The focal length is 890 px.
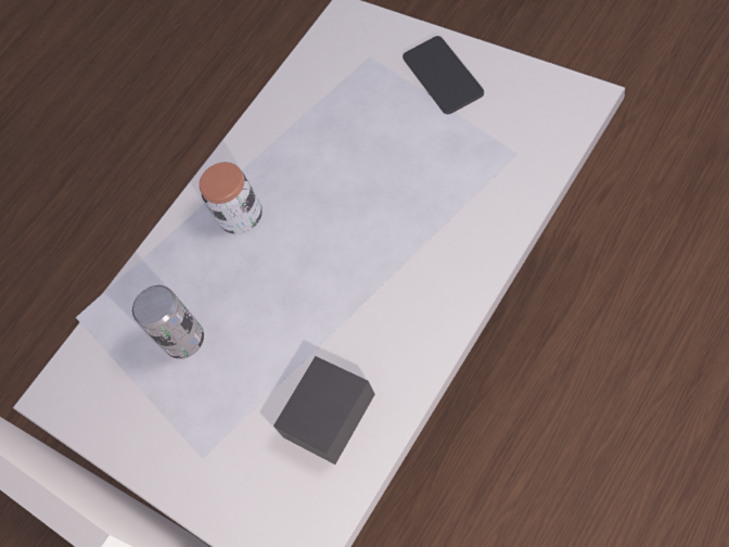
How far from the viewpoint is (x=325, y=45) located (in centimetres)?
158.2

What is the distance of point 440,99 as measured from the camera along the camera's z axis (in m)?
1.463

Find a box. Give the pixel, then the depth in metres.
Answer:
[324,409], 1.194 metres

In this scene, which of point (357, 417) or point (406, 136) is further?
point (406, 136)

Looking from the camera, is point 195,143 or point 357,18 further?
point 195,143

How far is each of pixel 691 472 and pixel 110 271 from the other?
5.138 feet

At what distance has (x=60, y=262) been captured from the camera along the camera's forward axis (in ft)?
8.214

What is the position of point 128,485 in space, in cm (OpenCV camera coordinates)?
(-33.4, 30.0, 125.5)

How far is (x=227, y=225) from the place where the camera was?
1.396m

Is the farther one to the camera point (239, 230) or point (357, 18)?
point (357, 18)

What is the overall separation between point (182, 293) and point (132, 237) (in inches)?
46.14

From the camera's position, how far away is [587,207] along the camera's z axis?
225.8 cm

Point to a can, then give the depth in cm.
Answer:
[168, 321], 123.8 cm

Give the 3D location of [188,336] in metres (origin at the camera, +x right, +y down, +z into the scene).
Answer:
(-0.257, 0.093, 1.294)

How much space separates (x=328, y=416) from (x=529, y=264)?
1.144 metres

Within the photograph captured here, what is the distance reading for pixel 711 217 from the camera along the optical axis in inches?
85.80

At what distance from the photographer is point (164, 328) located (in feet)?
4.078

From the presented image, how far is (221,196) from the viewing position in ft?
4.380

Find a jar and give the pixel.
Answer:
(230, 198)

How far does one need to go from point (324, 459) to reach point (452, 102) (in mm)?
618

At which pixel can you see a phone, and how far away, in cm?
(443, 75), 148.6 cm
